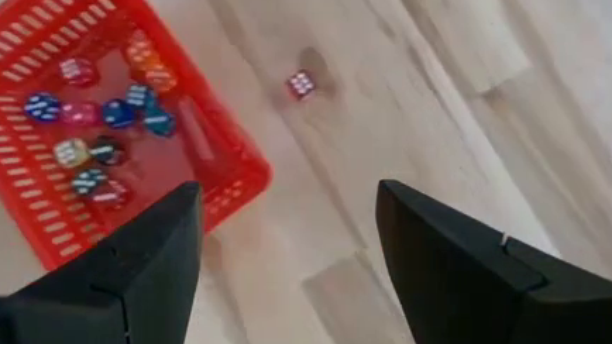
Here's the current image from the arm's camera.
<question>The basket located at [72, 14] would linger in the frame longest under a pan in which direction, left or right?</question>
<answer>Left</answer>
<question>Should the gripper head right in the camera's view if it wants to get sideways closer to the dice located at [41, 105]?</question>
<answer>No</answer>
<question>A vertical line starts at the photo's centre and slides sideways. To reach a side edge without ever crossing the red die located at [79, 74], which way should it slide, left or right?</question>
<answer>Right</answer>
